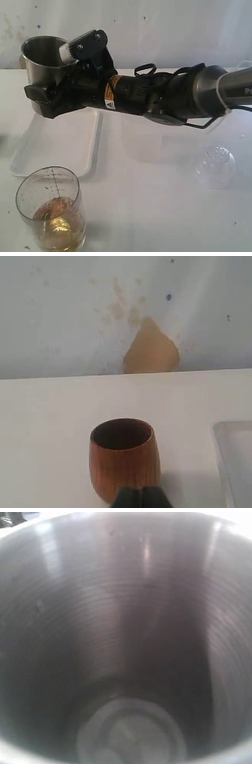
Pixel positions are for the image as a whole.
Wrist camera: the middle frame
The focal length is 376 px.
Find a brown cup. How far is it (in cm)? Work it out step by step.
Pixel: (125, 457)
Opposite edges: (89, 466), (157, 451)
Span in pixels = √((157 - 89)² + (466 - 451)²) = 70 px
Real span ≈ 7.2 cm
Depth = focal length · real span / span in pixels = 376 · 7.2 / 70 = 38.7 cm
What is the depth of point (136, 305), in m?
0.73
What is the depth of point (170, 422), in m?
0.57
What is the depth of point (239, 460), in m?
0.47
